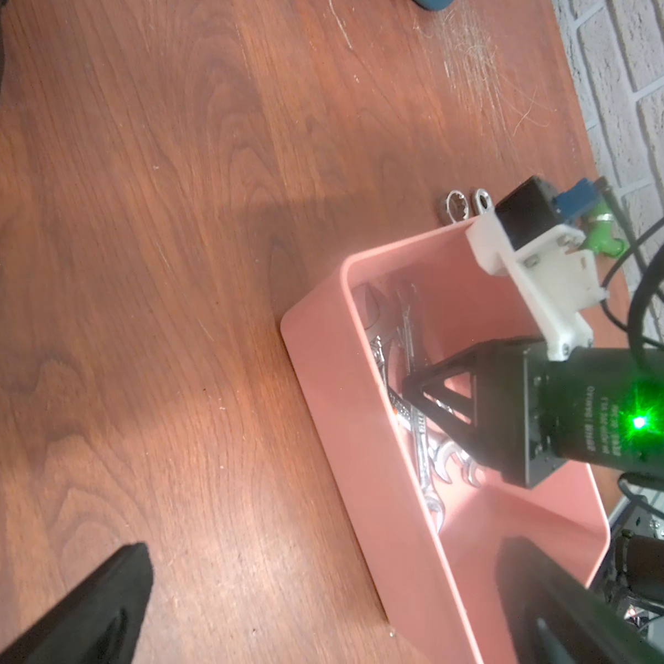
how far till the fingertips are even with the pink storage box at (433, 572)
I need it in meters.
0.052 m.
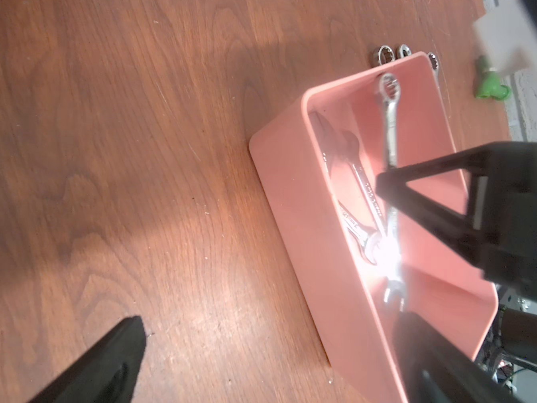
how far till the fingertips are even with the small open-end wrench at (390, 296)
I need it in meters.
0.131 m.
